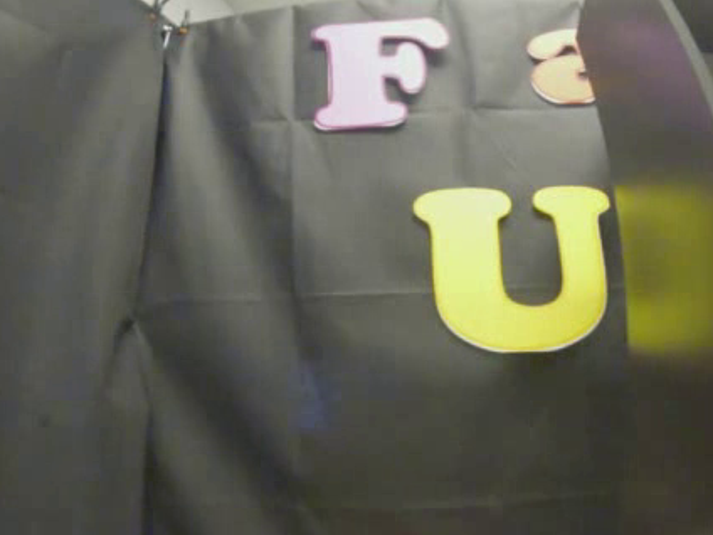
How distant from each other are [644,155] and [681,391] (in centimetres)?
29.1

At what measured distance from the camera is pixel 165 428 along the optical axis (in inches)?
32.50

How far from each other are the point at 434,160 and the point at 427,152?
0.023 meters

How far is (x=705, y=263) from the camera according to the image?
0.406 m

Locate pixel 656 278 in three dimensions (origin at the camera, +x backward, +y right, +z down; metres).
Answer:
(-0.533, 0.332, -0.001)

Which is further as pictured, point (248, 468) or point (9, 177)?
point (248, 468)

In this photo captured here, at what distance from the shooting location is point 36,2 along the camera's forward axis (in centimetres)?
72.6

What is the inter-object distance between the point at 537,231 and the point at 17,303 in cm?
81.8

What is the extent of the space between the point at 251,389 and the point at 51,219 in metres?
0.454

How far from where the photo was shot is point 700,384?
1.330 feet

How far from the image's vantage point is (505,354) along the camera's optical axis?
815 millimetres

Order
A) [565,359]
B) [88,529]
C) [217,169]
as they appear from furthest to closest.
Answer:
[217,169] → [565,359] → [88,529]

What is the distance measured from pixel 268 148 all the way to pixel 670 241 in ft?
2.372

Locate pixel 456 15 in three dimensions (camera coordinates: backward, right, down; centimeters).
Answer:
(-106.1, 22.6, -64.0)

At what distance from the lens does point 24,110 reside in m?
0.701

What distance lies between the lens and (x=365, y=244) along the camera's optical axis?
916 millimetres

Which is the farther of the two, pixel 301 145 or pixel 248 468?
pixel 301 145

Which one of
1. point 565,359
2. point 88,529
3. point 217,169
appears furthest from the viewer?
point 217,169

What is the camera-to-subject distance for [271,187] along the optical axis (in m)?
0.965

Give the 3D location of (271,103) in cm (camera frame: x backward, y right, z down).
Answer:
(-101.2, -15.8, -37.3)

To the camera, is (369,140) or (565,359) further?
(369,140)

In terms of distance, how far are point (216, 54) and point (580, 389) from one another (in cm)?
103.0

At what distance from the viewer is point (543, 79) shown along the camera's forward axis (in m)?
0.975
